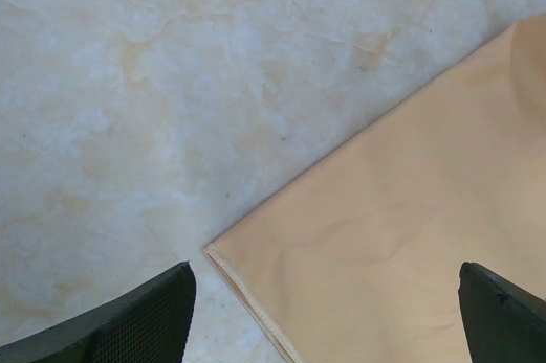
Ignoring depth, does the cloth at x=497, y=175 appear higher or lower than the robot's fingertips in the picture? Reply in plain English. In the picture, the cloth at x=497, y=175 appears higher than the robot's fingertips.
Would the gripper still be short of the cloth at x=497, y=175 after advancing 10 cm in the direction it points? yes
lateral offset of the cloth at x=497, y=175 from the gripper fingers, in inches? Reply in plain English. To line the gripper up with the cloth at x=497, y=175, it needs to move 6.3 in right.
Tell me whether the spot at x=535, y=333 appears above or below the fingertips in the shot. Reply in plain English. In the shot, the spot at x=535, y=333 is below the fingertips.
